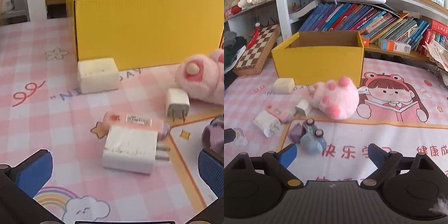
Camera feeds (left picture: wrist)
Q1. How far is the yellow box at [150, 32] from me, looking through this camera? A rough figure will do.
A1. 35 cm

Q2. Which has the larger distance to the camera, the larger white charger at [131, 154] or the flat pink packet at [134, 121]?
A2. The flat pink packet

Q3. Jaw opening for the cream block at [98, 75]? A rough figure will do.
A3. 5 cm

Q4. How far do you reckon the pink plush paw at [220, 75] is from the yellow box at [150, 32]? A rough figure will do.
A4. 12 cm

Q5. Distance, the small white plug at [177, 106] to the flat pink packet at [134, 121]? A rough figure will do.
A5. 6 cm

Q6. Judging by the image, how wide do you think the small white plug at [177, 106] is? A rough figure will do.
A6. 3 cm

